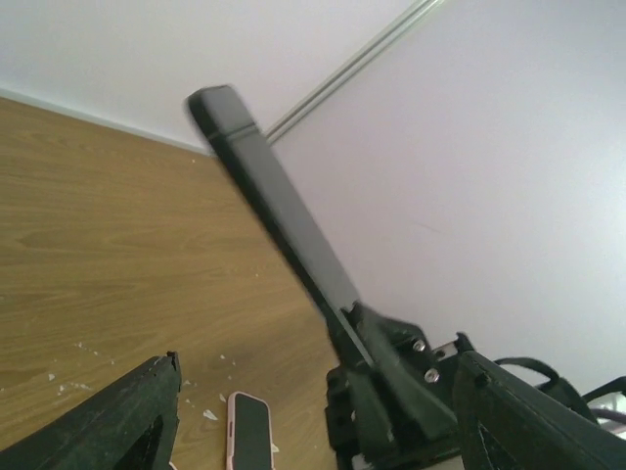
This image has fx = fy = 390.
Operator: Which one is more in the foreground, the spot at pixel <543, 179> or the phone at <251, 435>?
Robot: the phone at <251, 435>
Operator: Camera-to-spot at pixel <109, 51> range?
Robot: 21.8 inches
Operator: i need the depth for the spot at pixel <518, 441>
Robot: 2.5 inches
